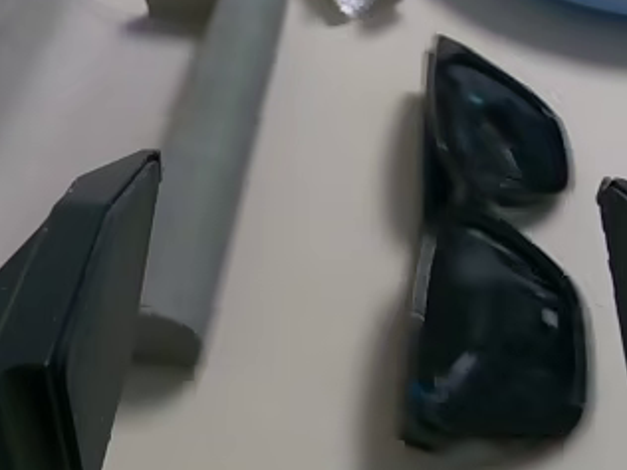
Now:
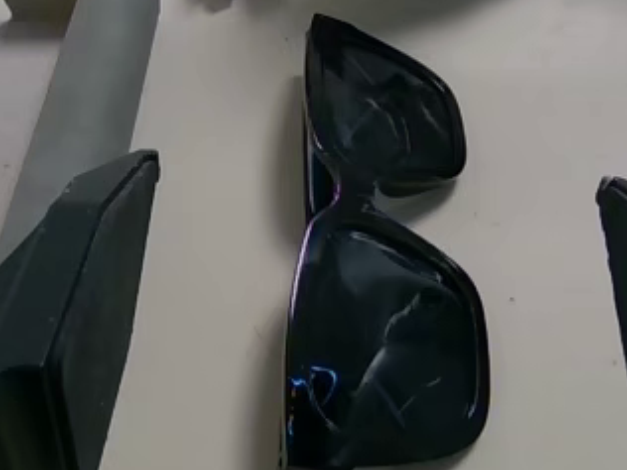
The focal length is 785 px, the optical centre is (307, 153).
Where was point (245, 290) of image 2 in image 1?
[360, 277]
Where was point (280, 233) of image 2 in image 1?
[395, 229]
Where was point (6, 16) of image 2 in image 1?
[143, 11]
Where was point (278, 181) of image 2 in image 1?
[392, 183]
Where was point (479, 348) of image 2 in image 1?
[580, 349]
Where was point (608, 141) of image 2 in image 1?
out of view
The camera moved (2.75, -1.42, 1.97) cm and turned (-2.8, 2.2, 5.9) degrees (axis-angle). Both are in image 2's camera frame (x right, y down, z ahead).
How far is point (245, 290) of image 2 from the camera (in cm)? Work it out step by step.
Same point in image 1: (360, 277)
Lens distortion: small
Without the rotation = (360, 277) rotated by (2.8, -2.2, -5.9) degrees = (340, 233)
Shift in x = 340 - 245 = 95 px
Pixels from centre = 340 - 307 = 33 px
Depth = (focal length × move right - pixels from centre × move ahead) / shift = (785 × 2.75 - 33 × 1.97) / 95 = (2158.75 - 65.01) / 95 = 2093.74 / 95 = 22.0 cm
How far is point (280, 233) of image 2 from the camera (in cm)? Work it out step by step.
Same point in image 1: (395, 229)
Lens distortion: small
Without the rotation = (395, 229) rotated by (2.8, -2.2, -5.9) degrees = (370, 182)
Shift in x = 370 - 280 = 90 px
Pixels from centre = 370 - 307 = 63 px
Depth = (focal length × move right - pixels from centre × move ahead) / shift = (785 × 2.75 - 63 × 1.97) / 90 = (2158.75 - 124.11) / 90 = 2034.64 / 90 = 22.6 cm
